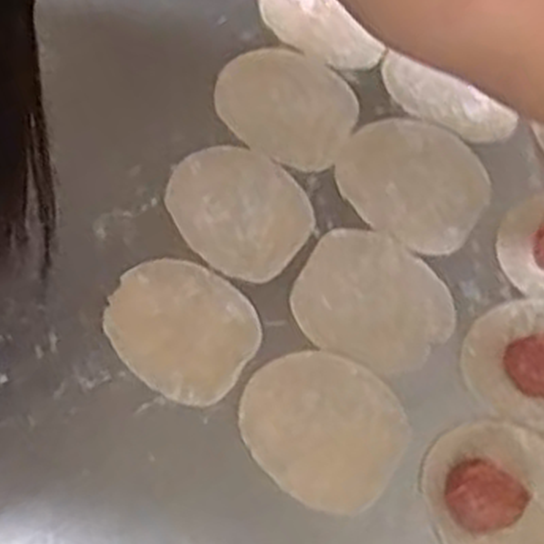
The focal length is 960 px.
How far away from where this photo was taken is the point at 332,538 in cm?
46.8

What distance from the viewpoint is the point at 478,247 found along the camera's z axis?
21.11 inches

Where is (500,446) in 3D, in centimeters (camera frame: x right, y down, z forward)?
(11.6, 8.9, 49.4)

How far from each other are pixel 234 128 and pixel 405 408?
181 millimetres

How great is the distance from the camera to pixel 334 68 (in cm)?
56.6

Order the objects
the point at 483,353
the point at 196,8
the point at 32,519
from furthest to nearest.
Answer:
the point at 196,8 > the point at 483,353 > the point at 32,519

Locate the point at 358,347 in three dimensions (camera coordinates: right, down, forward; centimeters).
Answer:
(4.5, 3.9, 50.3)

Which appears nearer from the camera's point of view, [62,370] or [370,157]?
[62,370]

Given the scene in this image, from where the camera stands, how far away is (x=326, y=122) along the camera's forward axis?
1.807 ft

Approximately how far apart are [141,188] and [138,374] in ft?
0.34

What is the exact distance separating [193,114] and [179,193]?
0.165ft

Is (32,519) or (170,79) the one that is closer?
(32,519)

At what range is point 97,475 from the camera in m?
0.47

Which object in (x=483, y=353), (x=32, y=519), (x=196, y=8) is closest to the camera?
(x=32, y=519)

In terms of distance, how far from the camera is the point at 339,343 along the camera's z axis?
502 millimetres

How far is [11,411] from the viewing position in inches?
18.53

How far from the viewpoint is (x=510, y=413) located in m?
0.51

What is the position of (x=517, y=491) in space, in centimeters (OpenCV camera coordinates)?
(12.0, 10.7, 47.6)

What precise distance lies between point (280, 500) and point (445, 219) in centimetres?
18.2

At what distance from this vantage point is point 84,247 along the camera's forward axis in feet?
1.66

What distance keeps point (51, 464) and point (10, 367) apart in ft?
0.18

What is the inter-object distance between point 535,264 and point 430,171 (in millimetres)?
77
